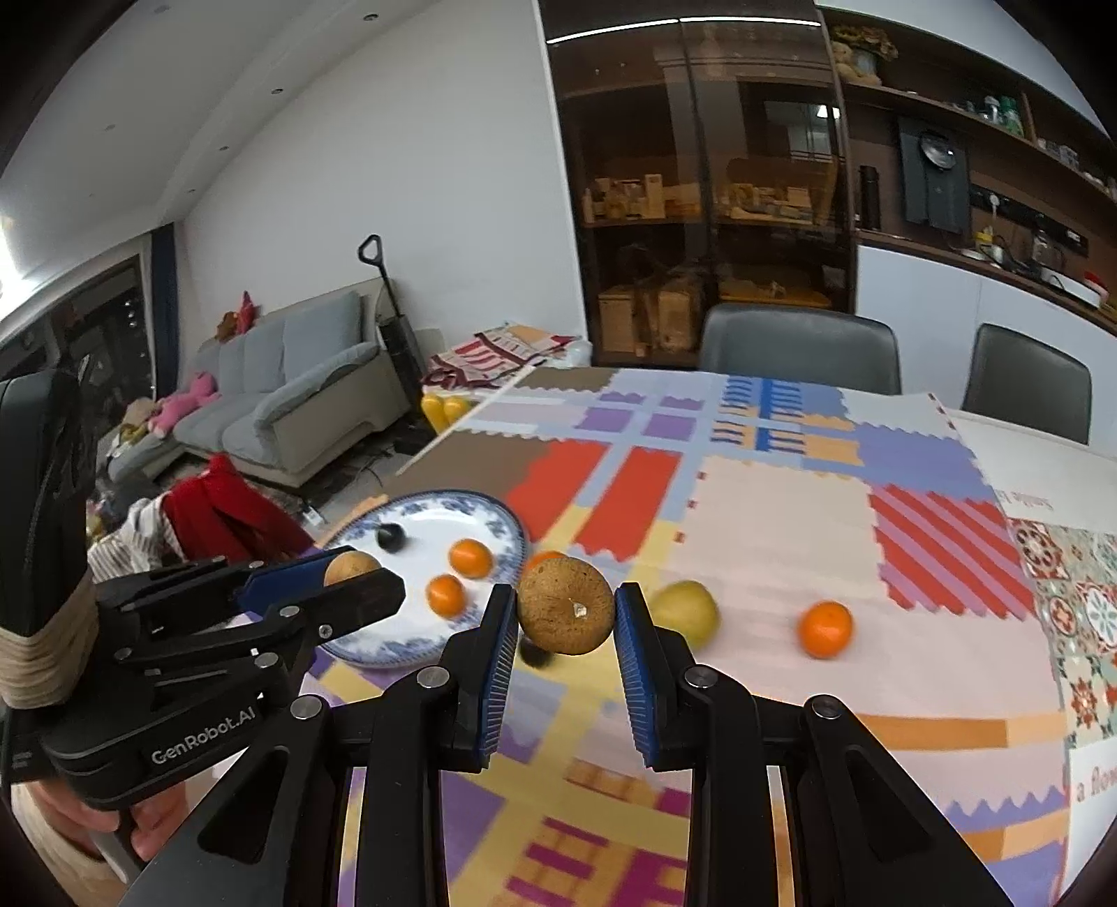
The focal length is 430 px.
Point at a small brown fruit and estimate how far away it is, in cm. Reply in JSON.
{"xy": [564, 596], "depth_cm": 10.6}
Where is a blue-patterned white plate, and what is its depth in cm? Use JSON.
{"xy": [436, 521], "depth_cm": 41.8}
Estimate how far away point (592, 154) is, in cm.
105.3
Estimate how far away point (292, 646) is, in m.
0.100
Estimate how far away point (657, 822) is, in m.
0.175
